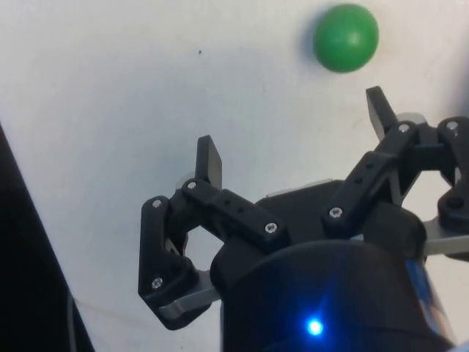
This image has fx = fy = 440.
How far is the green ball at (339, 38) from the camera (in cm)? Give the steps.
True size ≈ 4.1 cm
Endpoints: (313, 38), (378, 38)
Apparent size = 378 - 313 = 65 px
Depth = focal length * true size / apparent size = 440 * 4.1 / 65 = 27.8 cm
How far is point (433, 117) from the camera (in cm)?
35.8
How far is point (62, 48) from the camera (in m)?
0.347
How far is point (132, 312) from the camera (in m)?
0.555
